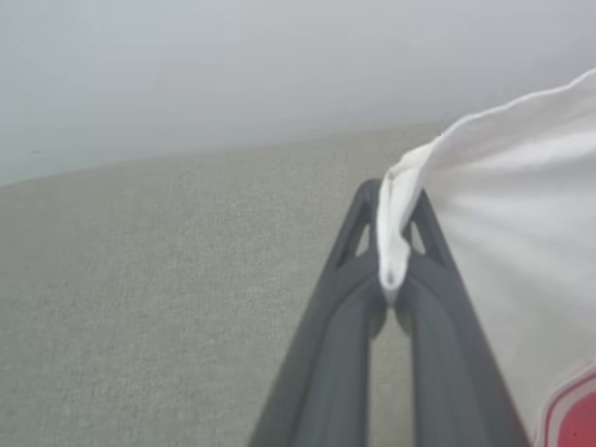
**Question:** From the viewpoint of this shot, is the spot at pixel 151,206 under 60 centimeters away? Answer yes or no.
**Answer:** yes

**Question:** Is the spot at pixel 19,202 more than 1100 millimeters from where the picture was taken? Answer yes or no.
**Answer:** no

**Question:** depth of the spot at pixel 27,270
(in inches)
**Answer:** 16.4

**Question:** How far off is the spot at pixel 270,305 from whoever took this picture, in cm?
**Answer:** 34.7

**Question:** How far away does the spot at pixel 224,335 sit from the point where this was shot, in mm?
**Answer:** 338

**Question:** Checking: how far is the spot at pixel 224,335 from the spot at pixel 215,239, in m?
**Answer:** 0.093

